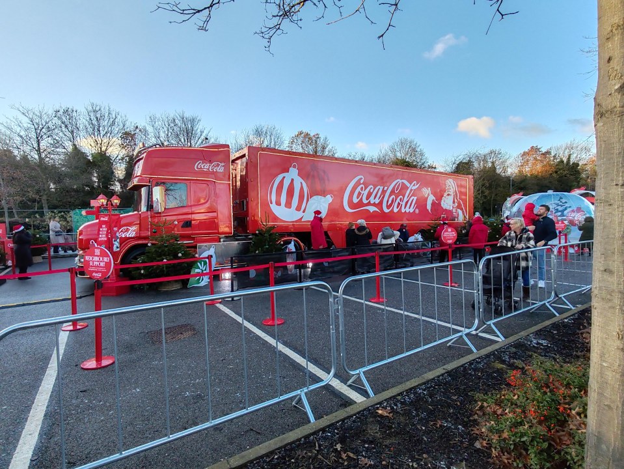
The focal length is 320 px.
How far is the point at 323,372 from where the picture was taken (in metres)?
3.67

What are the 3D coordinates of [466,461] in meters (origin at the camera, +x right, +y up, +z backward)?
(1.01, -1.48, -2.11)

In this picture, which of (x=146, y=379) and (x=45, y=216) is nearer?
(x=146, y=379)

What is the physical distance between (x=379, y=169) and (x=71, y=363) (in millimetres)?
10626

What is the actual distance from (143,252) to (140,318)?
3392 mm

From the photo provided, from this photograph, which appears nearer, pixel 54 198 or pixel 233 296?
pixel 233 296

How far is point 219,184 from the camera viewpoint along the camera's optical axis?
8969 millimetres

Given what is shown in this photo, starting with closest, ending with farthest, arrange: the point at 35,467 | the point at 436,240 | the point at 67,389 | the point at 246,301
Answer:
the point at 35,467
the point at 67,389
the point at 246,301
the point at 436,240

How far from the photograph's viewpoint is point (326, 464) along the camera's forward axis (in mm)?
2125

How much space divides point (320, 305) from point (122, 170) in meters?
33.7

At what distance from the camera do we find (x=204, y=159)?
349 inches

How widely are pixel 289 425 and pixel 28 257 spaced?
12944mm

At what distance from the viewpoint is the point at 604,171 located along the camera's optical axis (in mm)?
1639

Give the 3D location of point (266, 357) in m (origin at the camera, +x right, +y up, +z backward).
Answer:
(-0.57, -1.55, -4.08)

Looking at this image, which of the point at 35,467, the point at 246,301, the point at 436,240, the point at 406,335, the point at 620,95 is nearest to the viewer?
the point at 620,95

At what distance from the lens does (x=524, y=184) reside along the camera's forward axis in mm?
40781

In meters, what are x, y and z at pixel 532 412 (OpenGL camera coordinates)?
(1.53, -1.23, -2.24)

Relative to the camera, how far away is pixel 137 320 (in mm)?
5703

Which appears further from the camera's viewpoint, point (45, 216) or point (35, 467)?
point (45, 216)

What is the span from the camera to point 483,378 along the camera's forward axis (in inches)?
124

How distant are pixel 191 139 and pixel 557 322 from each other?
1392 inches

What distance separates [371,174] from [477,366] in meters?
9.22

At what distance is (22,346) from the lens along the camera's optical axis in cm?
466
